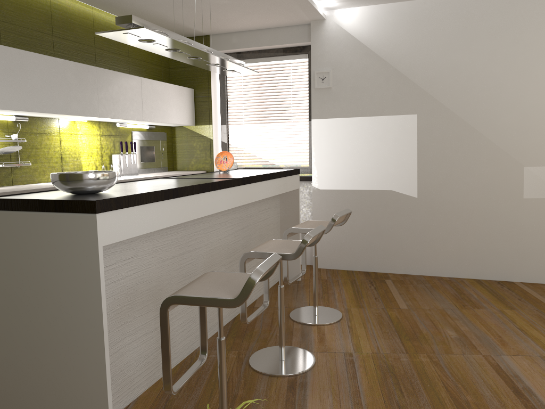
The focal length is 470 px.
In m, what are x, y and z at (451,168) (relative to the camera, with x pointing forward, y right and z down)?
(4.68, 1.78, -0.36)

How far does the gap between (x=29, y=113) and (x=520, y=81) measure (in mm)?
4254

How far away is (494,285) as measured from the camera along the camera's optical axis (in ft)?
14.8

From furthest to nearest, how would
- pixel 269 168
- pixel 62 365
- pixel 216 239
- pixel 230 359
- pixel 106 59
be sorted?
1. pixel 269 168
2. pixel 106 59
3. pixel 216 239
4. pixel 230 359
5. pixel 62 365

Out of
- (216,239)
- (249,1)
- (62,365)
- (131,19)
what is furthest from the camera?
(249,1)

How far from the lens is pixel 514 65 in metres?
4.40

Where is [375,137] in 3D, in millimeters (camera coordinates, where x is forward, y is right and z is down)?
(4899, 1069, -693)

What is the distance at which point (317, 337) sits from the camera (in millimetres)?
3337

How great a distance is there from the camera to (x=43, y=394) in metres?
2.16

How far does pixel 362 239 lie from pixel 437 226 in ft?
2.57

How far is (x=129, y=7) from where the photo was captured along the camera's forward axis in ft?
14.4

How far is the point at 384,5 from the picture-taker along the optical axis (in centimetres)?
472

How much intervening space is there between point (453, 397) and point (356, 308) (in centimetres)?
144

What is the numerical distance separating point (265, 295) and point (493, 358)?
1.49m

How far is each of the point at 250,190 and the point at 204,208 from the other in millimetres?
739

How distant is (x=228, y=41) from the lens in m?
5.45

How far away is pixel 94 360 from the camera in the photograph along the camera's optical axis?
6.68 feet

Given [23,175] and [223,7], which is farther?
[223,7]

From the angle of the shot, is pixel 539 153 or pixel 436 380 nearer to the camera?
pixel 436 380

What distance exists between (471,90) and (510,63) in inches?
15.9

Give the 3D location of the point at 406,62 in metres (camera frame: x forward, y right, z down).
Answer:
(4.71, 1.34, -1.42)

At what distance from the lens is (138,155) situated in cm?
517

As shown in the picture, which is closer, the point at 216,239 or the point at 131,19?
the point at 131,19
